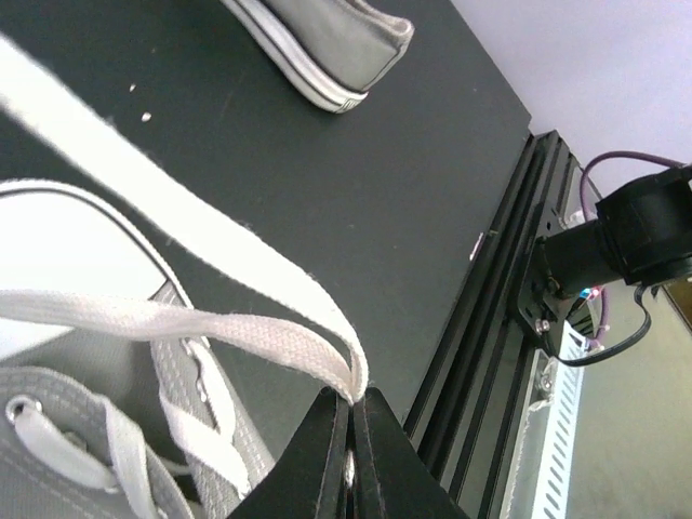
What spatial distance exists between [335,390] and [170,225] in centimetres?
15.4

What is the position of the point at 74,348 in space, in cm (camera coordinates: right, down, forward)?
(-8.2, 2.6, 12.6)

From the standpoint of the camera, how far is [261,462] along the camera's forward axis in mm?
144

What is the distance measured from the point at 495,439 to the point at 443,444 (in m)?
0.053

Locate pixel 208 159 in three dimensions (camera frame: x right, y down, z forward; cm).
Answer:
(-7.7, -5.7, 23.5)

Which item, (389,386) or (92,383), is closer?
(92,383)

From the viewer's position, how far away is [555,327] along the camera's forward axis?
39.7 centimetres

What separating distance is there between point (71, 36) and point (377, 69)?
17.6 cm

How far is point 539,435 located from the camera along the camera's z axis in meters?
0.333

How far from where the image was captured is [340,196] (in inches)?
11.48

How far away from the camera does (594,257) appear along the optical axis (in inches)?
15.03

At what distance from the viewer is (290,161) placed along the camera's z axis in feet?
0.899

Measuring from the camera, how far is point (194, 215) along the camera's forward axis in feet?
0.713

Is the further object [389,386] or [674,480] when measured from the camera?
[674,480]

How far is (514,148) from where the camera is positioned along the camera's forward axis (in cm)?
52.2

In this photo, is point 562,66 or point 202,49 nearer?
point 202,49

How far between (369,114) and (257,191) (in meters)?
0.146
